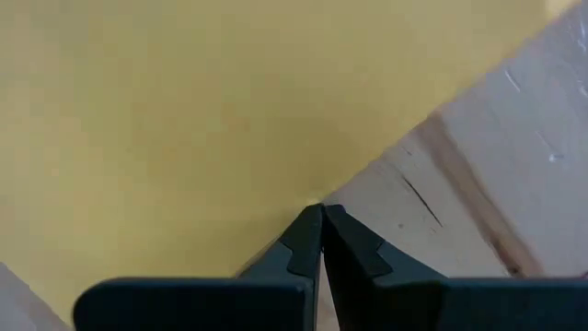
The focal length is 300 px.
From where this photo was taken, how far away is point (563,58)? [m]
I'd say 0.09 m.

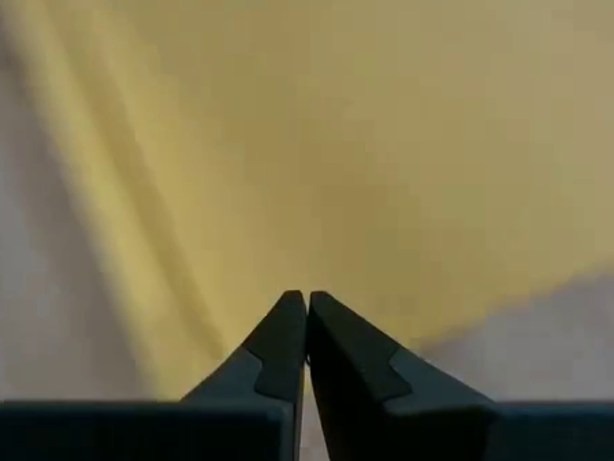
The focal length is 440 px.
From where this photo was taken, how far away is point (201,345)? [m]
I'd say 0.16 m.

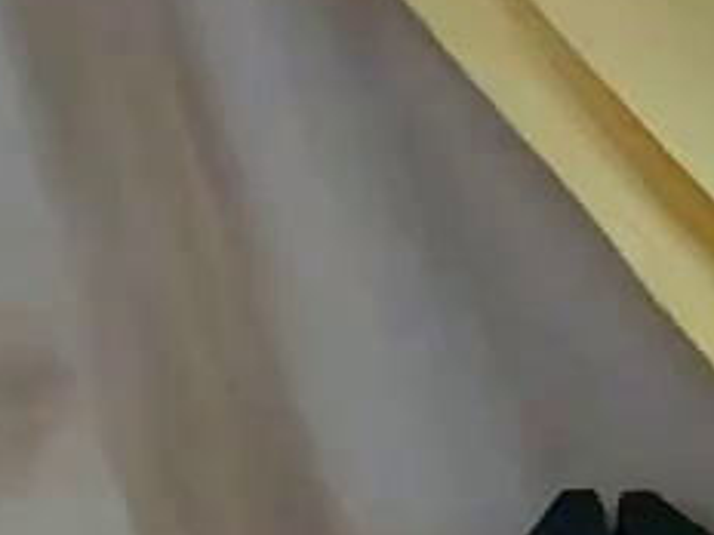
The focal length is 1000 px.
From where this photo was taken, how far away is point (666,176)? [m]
I'd say 0.12 m.

